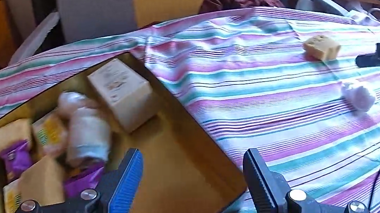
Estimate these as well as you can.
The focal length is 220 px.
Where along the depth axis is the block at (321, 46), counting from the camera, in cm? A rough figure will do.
37 centimeters
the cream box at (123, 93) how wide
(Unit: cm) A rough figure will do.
6 centimeters
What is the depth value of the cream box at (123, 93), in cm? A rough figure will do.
24 centimeters
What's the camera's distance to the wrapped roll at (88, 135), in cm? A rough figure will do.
22 centimeters
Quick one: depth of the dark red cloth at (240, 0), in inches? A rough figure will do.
26 inches
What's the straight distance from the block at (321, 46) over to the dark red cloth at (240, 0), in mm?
379 millimeters
